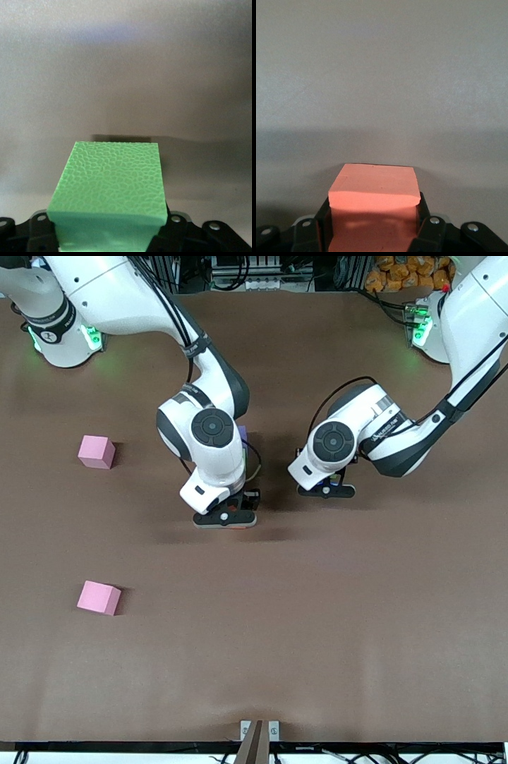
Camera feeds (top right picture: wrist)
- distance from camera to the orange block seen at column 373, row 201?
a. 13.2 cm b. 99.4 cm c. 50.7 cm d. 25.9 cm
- a.
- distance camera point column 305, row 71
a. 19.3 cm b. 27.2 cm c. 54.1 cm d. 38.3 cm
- a.
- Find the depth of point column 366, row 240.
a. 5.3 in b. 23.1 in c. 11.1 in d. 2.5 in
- a.
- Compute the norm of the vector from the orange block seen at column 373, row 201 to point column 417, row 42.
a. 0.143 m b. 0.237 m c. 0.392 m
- a.
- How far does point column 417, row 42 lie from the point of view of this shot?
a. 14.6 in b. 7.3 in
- b.
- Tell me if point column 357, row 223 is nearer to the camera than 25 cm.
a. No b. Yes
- b.
